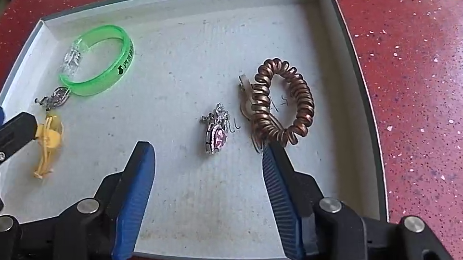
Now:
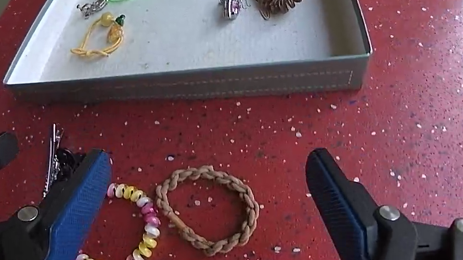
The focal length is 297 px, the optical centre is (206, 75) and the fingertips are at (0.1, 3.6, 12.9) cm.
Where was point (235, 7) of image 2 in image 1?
[220, 138]
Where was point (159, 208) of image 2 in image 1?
out of view
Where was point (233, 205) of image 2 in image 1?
out of view
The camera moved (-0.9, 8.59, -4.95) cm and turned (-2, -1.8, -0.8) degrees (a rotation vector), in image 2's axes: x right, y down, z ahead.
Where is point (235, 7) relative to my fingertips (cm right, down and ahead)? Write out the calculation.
Match in image 1: (220, 138)
Lens distortion: small
With the camera's turn undone = (220, 138) rotated by (2, 1.8, 0.8) degrees = (228, 128)
Shift in y = 128 - 7 = 121 px
Pixels from centre = 128 - 75 = 53 px
Depth = (focal length · move down - pixels from centre · move ahead) / shift = (297 · 8.59 - 53 · (-4.95)) / 121 = (2551.23 - (-262.35)) / 121 = 2813.58 / 121 = 23.3 cm
Right of the camera ≈ 2.2 cm
Down from the camera ≈ -5.5 cm
From the fingertips = (right, down, depth) - fingertips = (2.2, -5.5, 23.3) - (0.1, 3.6, 12.9) = (2.1, -9.1, 10.4) cm
Would the fingertips close on that exact spot? no
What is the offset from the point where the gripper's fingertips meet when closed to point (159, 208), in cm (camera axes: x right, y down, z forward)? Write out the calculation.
Match in image 1: out of view, so can't triangulate
Depth by eye ≈ 16.0 cm
Right of the camera ≈ -2.8 cm
Down from the camera ≈ 7.8 cm
From the fingertips = (right, down, depth) - fingertips = (-2.8, 7.8, 16.0) - (0.1, 3.6, 12.9) = (-2.9, 4.2, 3.1) cm
Would the fingertips close on that exact spot? no
